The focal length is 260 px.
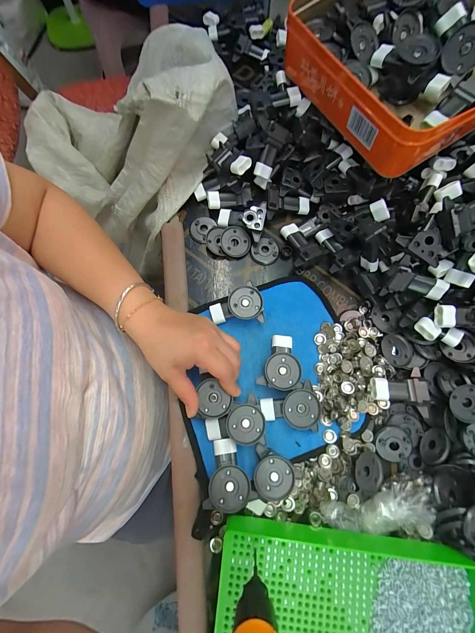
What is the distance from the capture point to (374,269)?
34.4 cm

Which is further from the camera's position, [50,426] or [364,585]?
[364,585]

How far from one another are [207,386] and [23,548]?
192mm

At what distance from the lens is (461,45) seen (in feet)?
0.97

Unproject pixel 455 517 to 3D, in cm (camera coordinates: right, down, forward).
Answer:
(21.9, 20.1, 26.2)

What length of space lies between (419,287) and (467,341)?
0.09 metres

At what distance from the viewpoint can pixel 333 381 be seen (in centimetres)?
32.3

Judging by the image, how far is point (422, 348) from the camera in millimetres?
328

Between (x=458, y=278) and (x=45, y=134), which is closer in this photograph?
(x=458, y=278)

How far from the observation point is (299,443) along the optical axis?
0.31m

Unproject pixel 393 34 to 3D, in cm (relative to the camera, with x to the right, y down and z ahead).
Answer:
(19.0, -34.4, 31.7)

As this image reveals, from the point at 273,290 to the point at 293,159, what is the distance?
19.2 centimetres

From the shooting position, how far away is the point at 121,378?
29.8cm

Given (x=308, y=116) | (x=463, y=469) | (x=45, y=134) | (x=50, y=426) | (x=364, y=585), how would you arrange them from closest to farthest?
(x=50, y=426)
(x=364, y=585)
(x=463, y=469)
(x=308, y=116)
(x=45, y=134)

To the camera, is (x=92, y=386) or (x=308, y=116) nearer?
(x=92, y=386)

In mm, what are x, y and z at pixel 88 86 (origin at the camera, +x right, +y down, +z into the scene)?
(-455, -702, 796)

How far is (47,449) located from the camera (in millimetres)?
215

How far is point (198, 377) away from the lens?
0.32 metres

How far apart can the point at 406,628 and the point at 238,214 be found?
48.0 centimetres

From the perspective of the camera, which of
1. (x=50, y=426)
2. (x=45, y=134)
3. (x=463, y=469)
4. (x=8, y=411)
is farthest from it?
(x=45, y=134)

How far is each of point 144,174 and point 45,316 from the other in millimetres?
240

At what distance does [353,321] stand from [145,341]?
0.26m

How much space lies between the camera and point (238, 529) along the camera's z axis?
26.9cm
